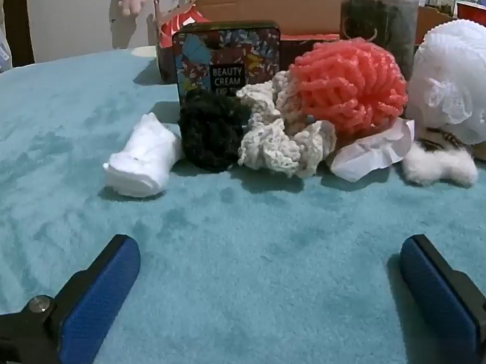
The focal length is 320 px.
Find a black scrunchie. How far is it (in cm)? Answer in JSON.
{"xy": [212, 128], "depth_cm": 15.1}
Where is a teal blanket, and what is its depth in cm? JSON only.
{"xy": [269, 280], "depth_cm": 9.9}
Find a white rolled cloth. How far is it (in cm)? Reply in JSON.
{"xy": [140, 159], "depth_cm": 13.3}
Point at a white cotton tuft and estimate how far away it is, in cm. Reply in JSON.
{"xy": [438, 167], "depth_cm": 14.6}
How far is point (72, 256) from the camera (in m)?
0.101
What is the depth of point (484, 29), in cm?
14.8
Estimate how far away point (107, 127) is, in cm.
20.5
